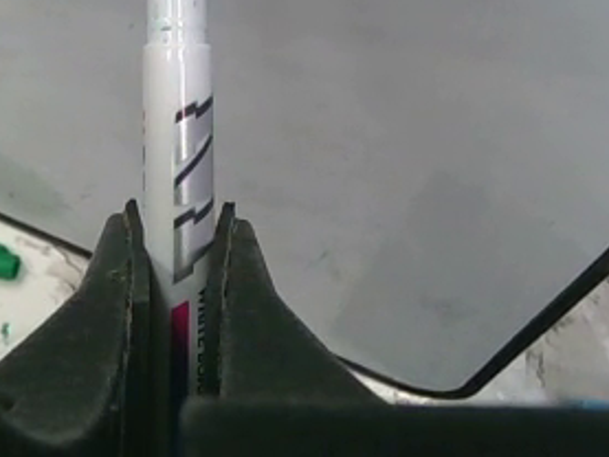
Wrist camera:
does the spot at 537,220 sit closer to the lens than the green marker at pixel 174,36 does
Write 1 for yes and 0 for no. 0
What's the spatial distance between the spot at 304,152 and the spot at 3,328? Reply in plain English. Straight-line distance, the spot at 304,152 to the spot at 3,328: 17.4 centimeters.
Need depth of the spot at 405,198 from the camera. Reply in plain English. The distance between the lens and the spot at 405,198 is 24.6 centimeters.
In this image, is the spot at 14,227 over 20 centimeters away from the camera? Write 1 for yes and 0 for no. 1
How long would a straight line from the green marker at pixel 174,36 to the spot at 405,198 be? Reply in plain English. The actual distance between the green marker at pixel 174,36 and the spot at 405,198 is close to 13.8 centimeters.
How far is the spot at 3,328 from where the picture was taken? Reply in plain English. The spot at 3,328 appears at a camera distance of 35.0 centimeters.
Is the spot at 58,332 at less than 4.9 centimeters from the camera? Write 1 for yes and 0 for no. 0
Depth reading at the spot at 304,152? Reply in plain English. In this image, the depth of the spot at 304,152 is roughly 24.4 centimeters.
